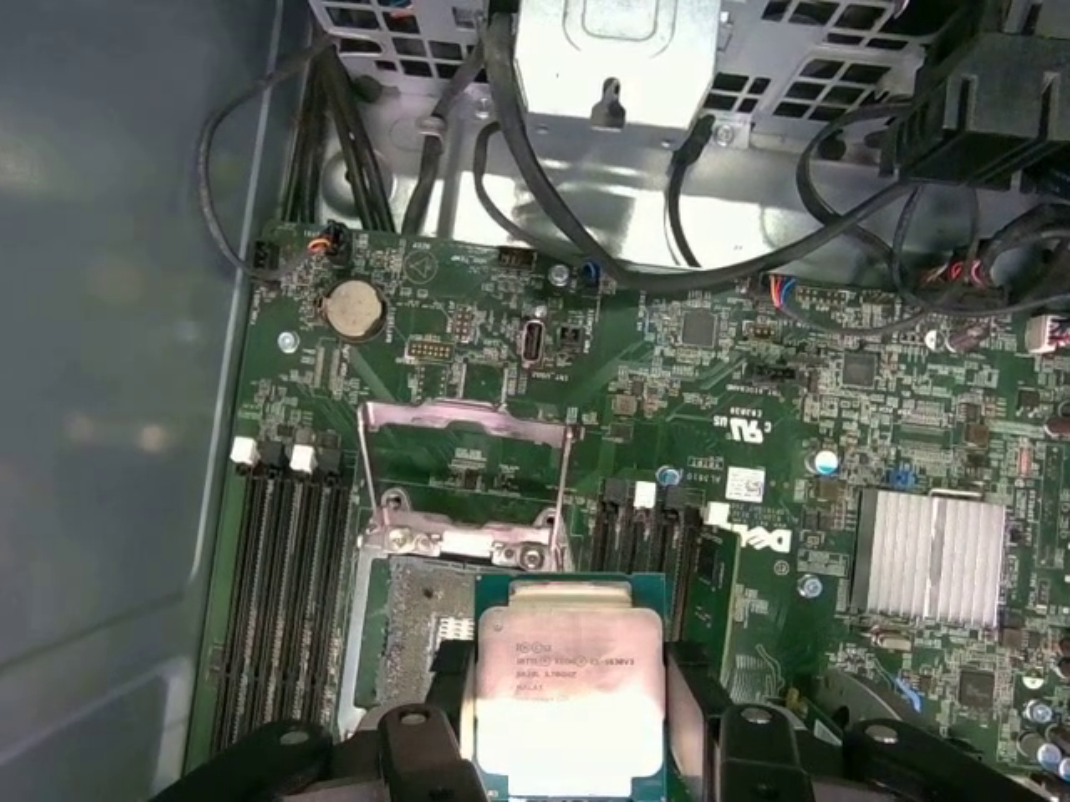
Prompt: Suppose a robot drags the finned silver heatsink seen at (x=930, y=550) a little to the right. Relative to the image, is that toward the centre or away from the centre?
Response: away from the centre

Prompt: If a printed copy of the photo were rotated by 180 degrees twice, where would the finned silver heatsink be, left or right?
Response: right

Prompt: If an object at the centre and the motherboard seen at (x=714, y=443) were listed from left to right, would the motherboard seen at (x=714, y=443) be listed before or after the centre object?
Response: after

